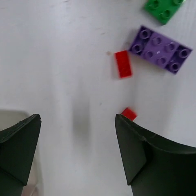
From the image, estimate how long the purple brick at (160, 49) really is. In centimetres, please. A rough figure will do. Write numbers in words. Six centimetres.
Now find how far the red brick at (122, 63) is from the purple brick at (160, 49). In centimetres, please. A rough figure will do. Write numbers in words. Four centimetres.
